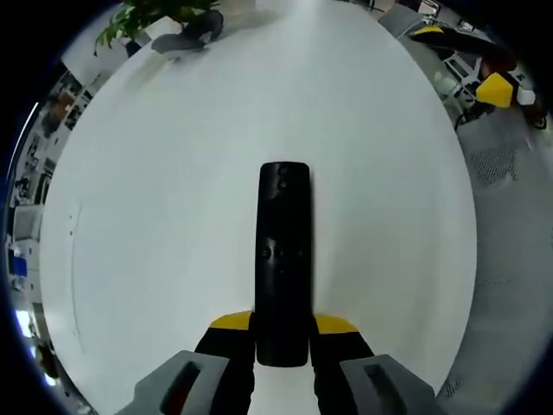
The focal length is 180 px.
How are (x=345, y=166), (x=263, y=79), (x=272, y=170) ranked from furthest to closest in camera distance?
1. (x=263, y=79)
2. (x=345, y=166)
3. (x=272, y=170)

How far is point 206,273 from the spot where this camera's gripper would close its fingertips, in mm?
62

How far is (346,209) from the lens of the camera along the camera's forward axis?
13.8 cm

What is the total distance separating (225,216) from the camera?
141 mm

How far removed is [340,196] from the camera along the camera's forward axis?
140mm

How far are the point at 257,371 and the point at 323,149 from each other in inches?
7.89

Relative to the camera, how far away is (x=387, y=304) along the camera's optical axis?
121mm

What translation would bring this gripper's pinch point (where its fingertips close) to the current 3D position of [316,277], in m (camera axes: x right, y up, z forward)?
(0.025, 0.009, 0.005)

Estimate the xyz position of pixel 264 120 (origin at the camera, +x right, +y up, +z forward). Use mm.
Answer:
(-20, 98, 159)

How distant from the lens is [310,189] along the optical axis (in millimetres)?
142

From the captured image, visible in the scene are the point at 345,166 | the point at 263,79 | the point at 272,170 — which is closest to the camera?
the point at 272,170

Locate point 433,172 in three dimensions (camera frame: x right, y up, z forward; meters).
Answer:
(0.157, 0.052, 0.142)

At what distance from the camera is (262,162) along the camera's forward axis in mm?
149

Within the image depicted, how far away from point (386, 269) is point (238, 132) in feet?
0.586

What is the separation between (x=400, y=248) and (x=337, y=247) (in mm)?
57

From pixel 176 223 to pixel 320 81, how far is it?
22.2cm

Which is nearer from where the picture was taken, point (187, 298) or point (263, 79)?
point (187, 298)

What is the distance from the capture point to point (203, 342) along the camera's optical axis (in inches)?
2.62

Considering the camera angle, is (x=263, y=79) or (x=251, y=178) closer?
(x=251, y=178)

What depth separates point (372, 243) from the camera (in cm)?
13.2

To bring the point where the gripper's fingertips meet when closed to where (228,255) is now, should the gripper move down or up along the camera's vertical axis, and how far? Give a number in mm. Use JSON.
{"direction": "up", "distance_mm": 24}

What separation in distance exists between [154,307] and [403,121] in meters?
0.329

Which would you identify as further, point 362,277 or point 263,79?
point 263,79

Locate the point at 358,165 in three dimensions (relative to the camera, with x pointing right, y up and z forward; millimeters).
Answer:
(63, 48, 146)

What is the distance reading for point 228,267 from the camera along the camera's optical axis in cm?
13.2

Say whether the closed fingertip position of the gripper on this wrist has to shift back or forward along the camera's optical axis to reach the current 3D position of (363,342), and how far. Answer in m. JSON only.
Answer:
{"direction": "back", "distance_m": 0.058}

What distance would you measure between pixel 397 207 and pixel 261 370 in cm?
18.0
